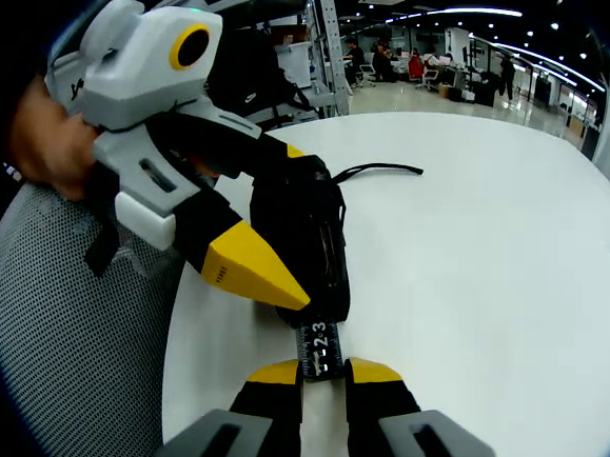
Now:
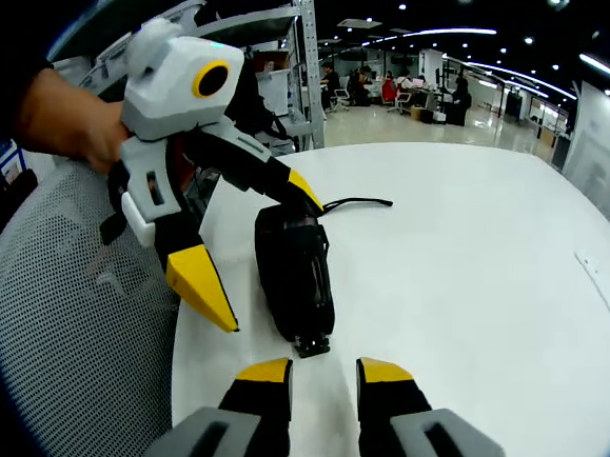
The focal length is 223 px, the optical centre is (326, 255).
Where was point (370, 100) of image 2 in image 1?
[397, 76]
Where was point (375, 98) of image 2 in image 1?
[402, 74]
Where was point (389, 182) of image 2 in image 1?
[417, 149]
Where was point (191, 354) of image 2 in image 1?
[186, 333]
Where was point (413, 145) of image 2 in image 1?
[442, 116]
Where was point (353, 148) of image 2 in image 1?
[378, 116]
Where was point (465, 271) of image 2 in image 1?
[502, 252]
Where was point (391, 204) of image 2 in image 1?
[420, 172]
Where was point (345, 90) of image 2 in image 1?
[370, 65]
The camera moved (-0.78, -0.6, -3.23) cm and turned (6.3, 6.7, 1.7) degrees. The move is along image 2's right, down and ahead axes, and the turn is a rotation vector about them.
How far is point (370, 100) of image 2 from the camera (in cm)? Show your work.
Match in image 1: (397, 76)
Lens distortion: too large to triangulate
Estimated depth ≈ 400.2 cm
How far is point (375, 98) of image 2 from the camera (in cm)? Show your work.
Match in image 1: (402, 74)
Lens distortion: too large to triangulate
Estimated depth ≈ 400.3 cm
